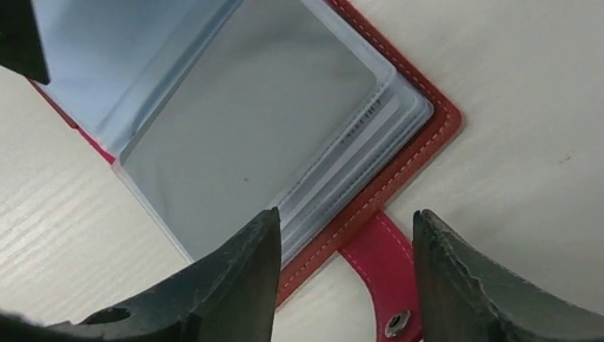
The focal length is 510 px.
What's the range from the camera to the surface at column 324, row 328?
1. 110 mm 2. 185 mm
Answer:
2.
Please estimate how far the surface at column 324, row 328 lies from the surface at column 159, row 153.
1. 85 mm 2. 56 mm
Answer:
1.
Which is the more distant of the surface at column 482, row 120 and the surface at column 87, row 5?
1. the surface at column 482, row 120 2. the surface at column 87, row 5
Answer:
2.
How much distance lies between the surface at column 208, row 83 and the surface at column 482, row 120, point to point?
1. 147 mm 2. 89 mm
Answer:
2.
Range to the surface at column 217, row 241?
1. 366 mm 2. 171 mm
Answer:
2.
